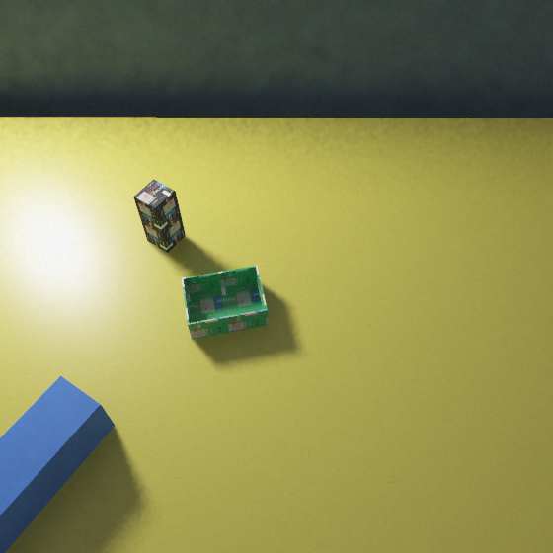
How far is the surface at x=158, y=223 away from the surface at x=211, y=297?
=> Approx. 137 millimetres
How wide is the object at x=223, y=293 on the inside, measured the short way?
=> Approx. 76 millimetres
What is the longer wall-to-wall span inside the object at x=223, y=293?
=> Approx. 108 millimetres
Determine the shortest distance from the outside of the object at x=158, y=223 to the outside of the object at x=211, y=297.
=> Approx. 87 millimetres
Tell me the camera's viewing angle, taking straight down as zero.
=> Approx. 36 deg
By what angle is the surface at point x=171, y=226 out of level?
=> Approx. 90 deg
